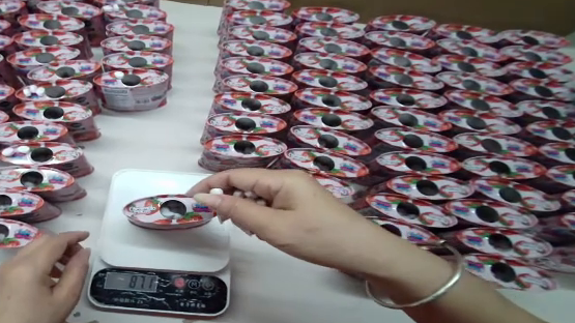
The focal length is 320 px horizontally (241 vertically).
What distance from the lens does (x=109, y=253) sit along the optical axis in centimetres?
28.8

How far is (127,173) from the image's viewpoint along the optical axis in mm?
337

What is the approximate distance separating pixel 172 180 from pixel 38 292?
8.07 inches

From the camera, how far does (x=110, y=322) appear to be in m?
0.28

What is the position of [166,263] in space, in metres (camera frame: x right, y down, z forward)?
(-0.117, 0.139, 0.304)

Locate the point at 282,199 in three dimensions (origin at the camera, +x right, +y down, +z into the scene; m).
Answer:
(-0.004, 0.033, 0.218)

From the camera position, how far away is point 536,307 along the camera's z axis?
471 mm

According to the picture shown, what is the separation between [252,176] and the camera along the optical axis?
22.5 centimetres

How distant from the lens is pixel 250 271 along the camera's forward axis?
0.36m

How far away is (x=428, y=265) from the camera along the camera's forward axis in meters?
0.21

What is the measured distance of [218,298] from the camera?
1.046 feet

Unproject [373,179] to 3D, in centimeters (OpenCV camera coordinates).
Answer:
(9.2, 3.1, 44.8)

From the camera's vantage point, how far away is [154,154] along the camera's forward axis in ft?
1.28
